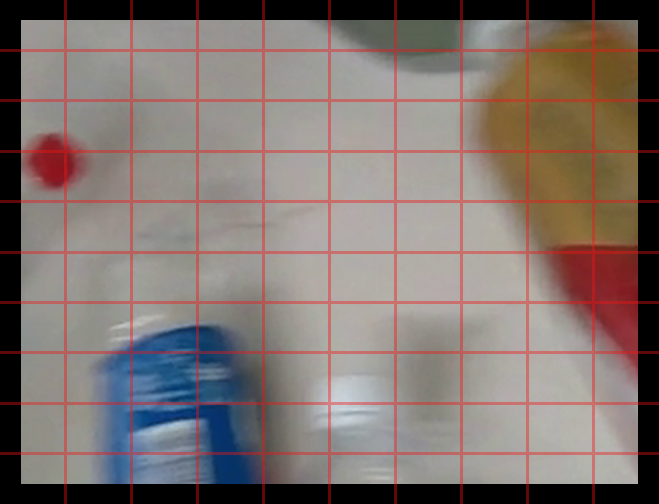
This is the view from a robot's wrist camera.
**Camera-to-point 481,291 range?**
Estimated at 32.7 cm.

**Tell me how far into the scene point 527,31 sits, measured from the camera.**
30.1 cm or so.

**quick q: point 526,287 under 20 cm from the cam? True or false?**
false

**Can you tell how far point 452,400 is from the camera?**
About 31.9 cm from the camera.

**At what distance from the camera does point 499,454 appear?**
Roughly 30.1 cm.

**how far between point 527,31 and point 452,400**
Around 13.4 cm, point to point.

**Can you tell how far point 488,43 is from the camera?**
Depth: 30.8 cm.

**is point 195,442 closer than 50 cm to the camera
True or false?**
true

